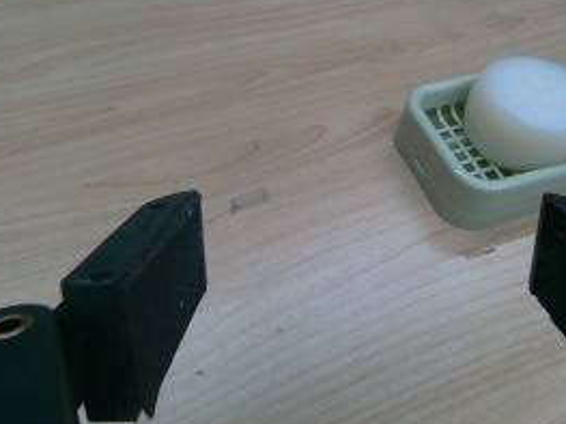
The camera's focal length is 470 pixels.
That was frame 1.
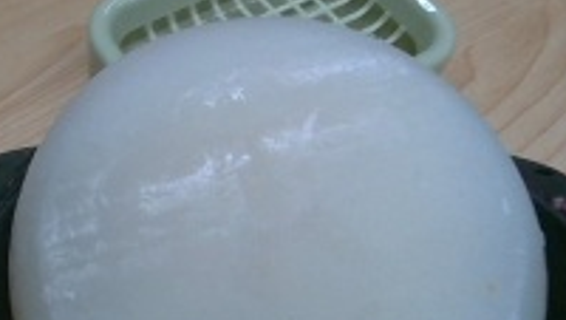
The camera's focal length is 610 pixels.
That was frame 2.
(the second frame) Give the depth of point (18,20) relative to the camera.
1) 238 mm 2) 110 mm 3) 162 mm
1)
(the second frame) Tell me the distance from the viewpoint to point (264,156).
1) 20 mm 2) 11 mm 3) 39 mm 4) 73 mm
4)
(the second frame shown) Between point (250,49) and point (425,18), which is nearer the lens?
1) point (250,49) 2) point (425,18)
1)
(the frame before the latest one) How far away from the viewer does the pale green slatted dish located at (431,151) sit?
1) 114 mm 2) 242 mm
2)
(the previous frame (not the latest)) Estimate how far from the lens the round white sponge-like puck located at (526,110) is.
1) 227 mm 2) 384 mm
1)
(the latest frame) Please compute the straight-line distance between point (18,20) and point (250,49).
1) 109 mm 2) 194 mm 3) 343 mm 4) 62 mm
2)
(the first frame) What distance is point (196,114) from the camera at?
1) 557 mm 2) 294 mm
2)
